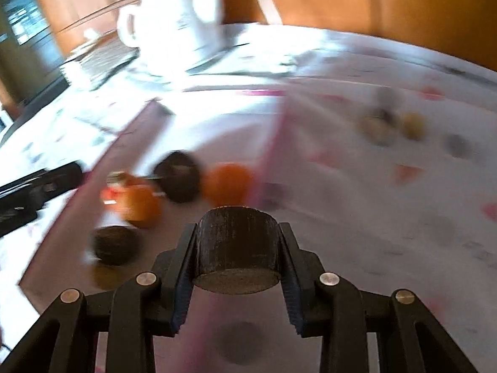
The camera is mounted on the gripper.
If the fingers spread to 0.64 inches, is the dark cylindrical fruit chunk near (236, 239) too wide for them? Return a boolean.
True
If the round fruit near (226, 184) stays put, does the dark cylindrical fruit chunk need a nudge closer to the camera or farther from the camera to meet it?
farther
